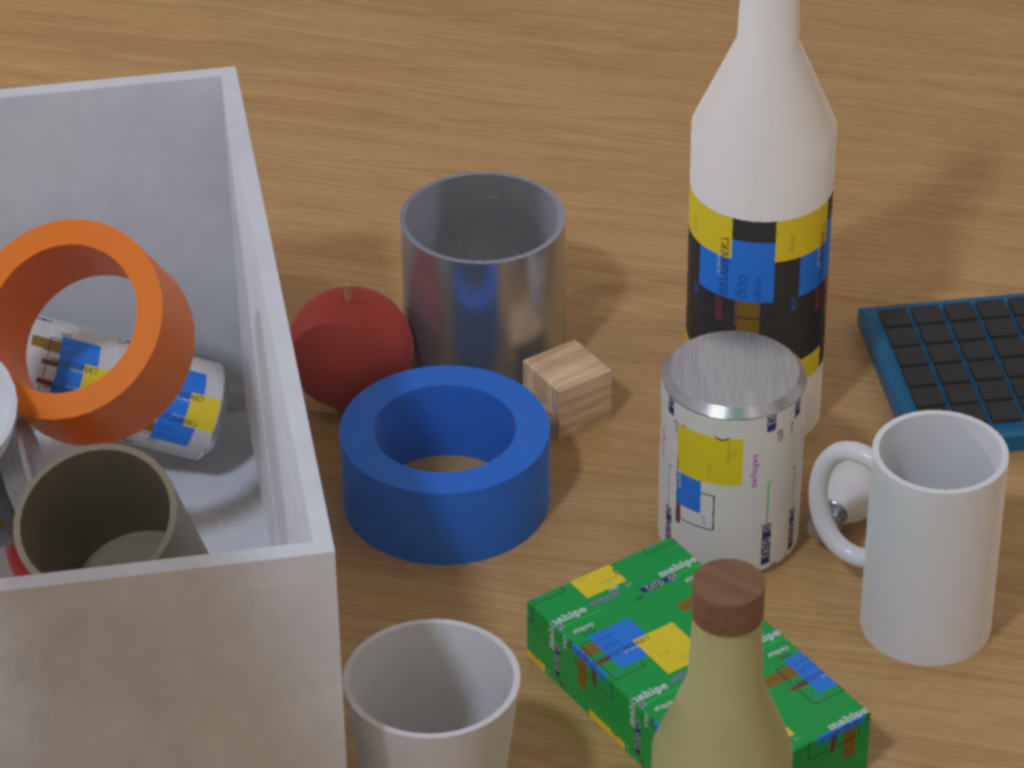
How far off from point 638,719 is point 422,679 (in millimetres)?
109

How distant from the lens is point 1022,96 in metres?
2.054

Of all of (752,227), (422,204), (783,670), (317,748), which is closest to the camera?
(317,748)

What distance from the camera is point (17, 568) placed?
62.60 inches

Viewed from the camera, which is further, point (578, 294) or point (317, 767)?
point (578, 294)

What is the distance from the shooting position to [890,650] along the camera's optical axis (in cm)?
162.3

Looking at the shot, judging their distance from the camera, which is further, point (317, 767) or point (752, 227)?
point (752, 227)

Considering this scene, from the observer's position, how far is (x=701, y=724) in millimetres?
1342

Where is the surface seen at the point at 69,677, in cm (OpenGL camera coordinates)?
(-18.8, -12.5, -136.8)

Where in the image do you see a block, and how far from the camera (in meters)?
(570, 388), 1.753 meters

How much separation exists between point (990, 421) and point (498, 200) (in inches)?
11.90

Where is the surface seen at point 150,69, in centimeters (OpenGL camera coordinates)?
(-23.5, 20.4, -209.1)

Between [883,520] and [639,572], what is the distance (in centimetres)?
12.8

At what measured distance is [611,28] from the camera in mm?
2127

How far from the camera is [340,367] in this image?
175.4 cm

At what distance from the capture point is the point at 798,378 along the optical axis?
1.631 meters

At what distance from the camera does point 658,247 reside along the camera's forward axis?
6.302 feet

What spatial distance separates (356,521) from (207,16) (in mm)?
558
